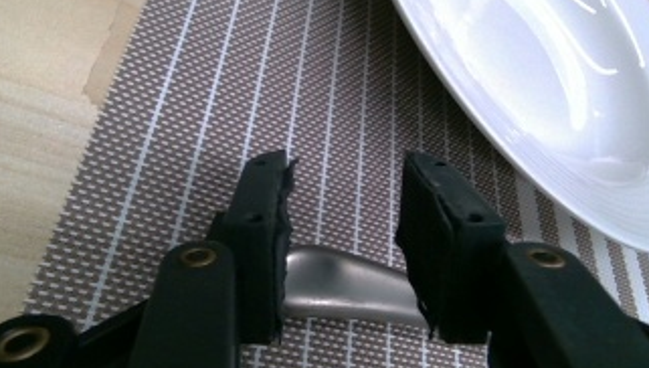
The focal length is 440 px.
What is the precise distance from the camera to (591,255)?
19.0 cm

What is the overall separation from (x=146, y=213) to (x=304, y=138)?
5.2cm

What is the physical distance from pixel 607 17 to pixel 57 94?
265 mm

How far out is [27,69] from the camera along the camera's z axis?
0.326 feet

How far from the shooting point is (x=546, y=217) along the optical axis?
18.4cm

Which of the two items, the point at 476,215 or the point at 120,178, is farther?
the point at 120,178

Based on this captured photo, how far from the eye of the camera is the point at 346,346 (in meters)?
0.117

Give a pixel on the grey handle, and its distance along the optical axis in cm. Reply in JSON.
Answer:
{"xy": [346, 290], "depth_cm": 9.8}

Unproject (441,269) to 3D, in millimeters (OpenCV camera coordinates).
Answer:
(21, 15, 78)

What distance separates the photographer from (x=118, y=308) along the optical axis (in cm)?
9.2

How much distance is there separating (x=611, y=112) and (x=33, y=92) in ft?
0.800

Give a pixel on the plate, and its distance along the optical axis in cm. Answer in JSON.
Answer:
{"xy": [571, 77], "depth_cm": 22.9}

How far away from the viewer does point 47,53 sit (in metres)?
0.103

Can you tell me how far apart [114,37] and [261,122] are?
45mm

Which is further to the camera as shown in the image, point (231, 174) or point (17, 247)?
point (231, 174)

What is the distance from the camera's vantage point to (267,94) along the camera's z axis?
13.3 cm

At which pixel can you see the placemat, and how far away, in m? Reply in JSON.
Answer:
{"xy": [215, 77], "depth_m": 0.125}

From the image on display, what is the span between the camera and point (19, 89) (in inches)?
3.81

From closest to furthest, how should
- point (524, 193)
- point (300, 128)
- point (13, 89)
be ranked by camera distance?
point (13, 89) < point (300, 128) < point (524, 193)

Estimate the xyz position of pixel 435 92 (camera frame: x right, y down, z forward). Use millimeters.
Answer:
(44, -37, 176)
